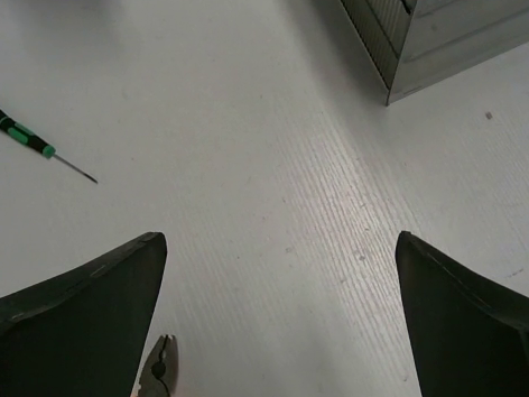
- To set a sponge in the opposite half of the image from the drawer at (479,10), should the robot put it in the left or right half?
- left
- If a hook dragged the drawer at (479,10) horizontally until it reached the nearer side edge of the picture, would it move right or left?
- right
